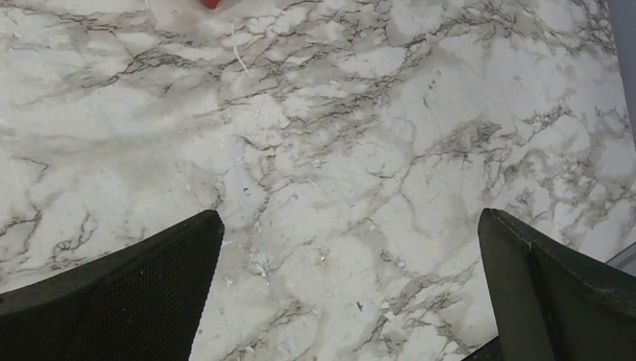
The range from the camera to the point at column 15, row 21 is 27.4 cm.
The distance between the lens and the point at column 417, row 28 is 42.1 cm.
Going straight from the point at column 417, row 28 to the point at column 15, row 21 covers 31.0 cm.
From the look of it, the point at column 225, row 165 is 32.8 cm from the camera.
